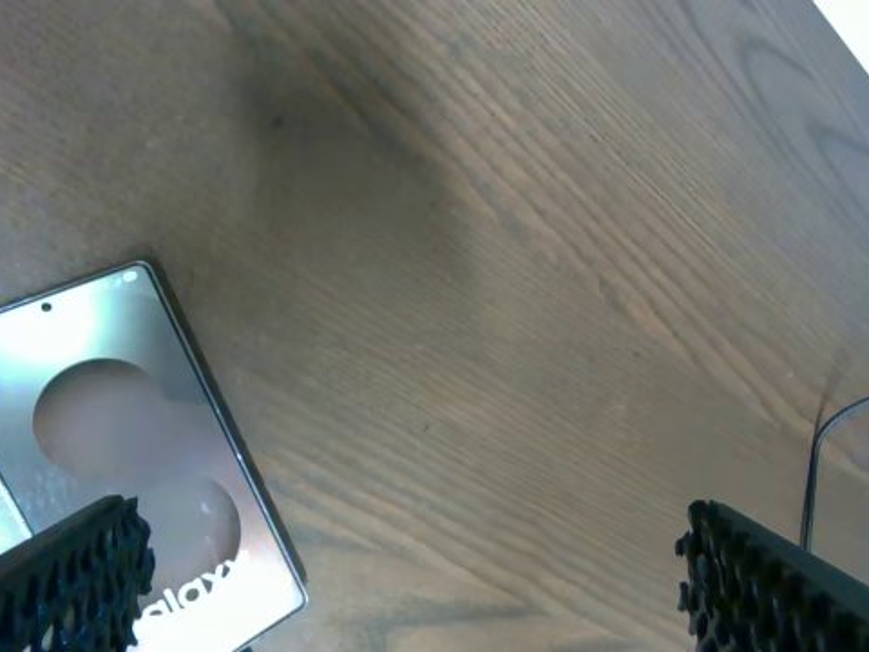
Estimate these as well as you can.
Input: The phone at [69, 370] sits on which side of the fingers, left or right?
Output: left
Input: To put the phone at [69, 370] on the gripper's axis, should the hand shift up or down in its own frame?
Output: down
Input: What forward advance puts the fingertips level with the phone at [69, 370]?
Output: 12.0 cm
